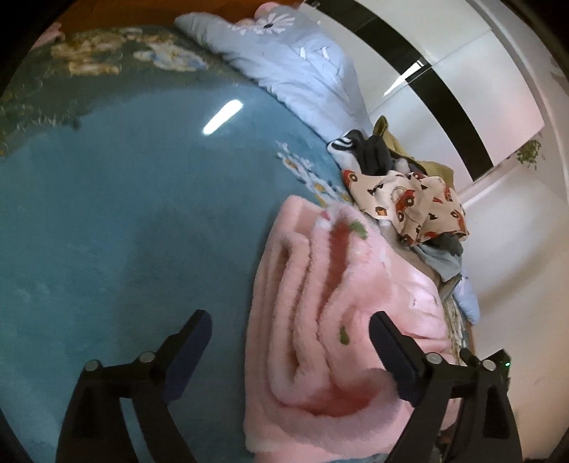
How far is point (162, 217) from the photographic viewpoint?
15.3cm

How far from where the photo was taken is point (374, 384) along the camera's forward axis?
0.271 ft

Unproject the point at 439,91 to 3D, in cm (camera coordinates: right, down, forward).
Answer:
(116.7, -121.7, 102.7)

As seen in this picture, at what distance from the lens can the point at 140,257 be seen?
12.8 cm

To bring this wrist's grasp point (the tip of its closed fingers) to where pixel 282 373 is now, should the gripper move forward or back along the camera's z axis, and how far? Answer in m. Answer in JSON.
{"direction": "back", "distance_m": 0.022}

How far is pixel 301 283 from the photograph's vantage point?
0.138 metres

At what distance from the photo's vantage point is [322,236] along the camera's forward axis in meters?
0.149

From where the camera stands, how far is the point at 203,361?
123 mm

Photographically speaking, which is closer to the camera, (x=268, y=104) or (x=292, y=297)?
(x=292, y=297)

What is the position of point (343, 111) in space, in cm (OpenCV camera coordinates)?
(19.5, -48.2, 63.0)

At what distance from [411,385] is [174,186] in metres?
0.217

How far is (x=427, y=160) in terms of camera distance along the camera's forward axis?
1453 millimetres

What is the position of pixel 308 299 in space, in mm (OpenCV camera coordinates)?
(13, 29, 127)

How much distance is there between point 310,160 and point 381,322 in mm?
372

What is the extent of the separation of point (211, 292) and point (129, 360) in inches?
3.10

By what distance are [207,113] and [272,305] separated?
0.291 metres

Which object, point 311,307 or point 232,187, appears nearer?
point 311,307

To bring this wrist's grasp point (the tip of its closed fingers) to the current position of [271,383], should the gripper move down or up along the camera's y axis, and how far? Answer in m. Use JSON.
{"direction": "down", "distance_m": 0.043}

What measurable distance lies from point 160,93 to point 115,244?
25.9 cm

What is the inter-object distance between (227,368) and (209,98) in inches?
15.25

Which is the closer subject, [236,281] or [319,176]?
[236,281]

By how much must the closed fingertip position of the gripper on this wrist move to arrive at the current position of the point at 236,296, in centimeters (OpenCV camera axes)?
(-4.0, 0.1, 3.6)

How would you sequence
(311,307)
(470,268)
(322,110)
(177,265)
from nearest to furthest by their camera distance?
(311,307) → (177,265) → (322,110) → (470,268)

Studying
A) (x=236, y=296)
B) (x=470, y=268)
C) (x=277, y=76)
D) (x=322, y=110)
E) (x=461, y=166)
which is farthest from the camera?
(x=470, y=268)

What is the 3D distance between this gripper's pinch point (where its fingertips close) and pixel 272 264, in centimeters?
4.9

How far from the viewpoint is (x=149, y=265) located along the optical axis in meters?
0.130

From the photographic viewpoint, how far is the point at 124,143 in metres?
0.152
